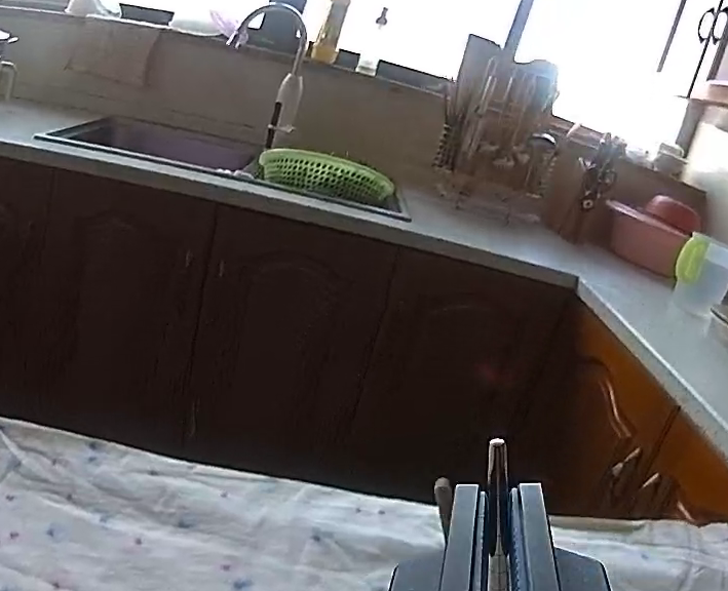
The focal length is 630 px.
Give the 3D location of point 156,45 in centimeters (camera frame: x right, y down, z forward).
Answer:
(-56.5, -64.5, 150.5)

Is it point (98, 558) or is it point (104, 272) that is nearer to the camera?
point (98, 558)

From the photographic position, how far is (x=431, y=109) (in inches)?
61.85

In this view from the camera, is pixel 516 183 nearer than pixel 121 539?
No

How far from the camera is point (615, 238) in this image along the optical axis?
5.014 ft

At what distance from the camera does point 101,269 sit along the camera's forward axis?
1158 mm

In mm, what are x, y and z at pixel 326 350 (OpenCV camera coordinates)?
(-75, 106, 1234)

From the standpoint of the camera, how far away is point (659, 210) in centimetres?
150.7

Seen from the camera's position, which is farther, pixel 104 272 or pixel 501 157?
pixel 501 157

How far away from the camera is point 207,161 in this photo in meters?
1.45

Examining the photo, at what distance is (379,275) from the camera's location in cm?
118.2

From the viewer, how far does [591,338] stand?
1.08 metres

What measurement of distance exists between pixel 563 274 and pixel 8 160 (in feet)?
3.66

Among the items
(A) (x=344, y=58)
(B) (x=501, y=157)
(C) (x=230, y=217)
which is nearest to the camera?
(C) (x=230, y=217)

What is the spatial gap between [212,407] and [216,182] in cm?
45.4

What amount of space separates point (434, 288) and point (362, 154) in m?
0.55

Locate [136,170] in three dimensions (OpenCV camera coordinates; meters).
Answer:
(-0.425, -0.228, 1.096)

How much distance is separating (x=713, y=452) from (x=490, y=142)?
3.150 feet

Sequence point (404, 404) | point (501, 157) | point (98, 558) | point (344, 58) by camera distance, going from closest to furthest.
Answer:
point (98, 558) < point (404, 404) < point (501, 157) < point (344, 58)

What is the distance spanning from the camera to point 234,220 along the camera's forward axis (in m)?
1.14

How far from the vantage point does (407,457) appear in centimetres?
131.8

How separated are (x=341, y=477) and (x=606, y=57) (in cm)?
141.6

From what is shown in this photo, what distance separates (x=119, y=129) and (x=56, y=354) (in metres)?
0.58
